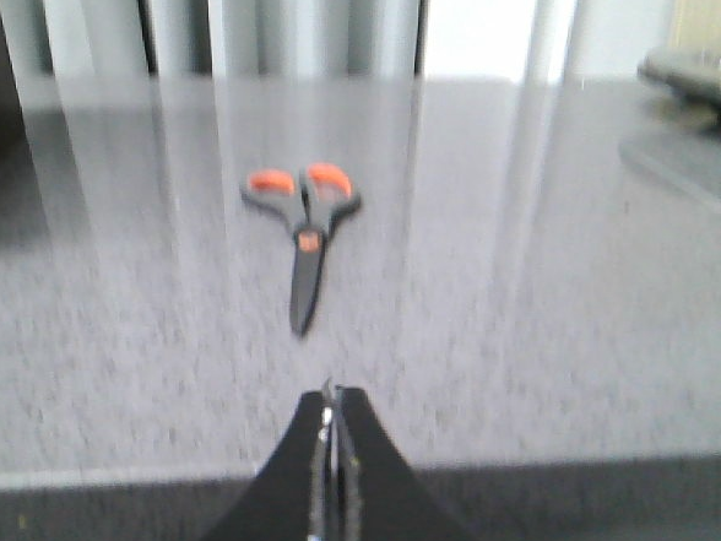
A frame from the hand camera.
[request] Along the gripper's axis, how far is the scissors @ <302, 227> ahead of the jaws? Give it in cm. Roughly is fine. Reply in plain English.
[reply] 23 centimetres or so.
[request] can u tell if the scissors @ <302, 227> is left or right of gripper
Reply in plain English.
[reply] Hmm, left.
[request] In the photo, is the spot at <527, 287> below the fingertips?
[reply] No.
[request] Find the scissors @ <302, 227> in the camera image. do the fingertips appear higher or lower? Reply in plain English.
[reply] In the camera image, the fingertips appear lower than the scissors @ <302, 227>.
